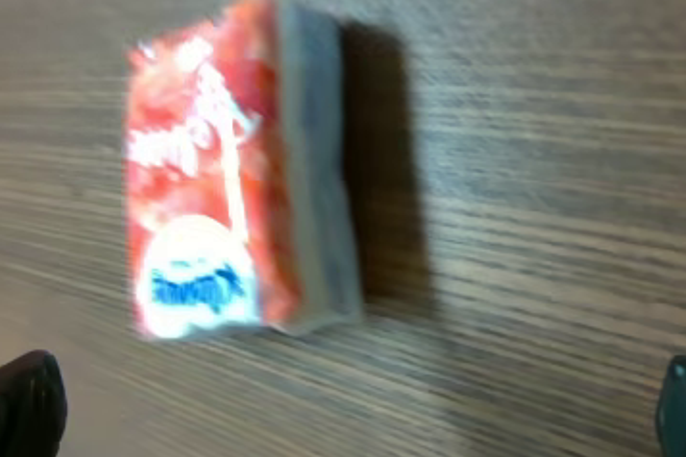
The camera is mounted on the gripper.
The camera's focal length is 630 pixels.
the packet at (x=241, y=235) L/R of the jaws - Left
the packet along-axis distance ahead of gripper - 3.1 cm
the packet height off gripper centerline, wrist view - Up by 0.7 cm
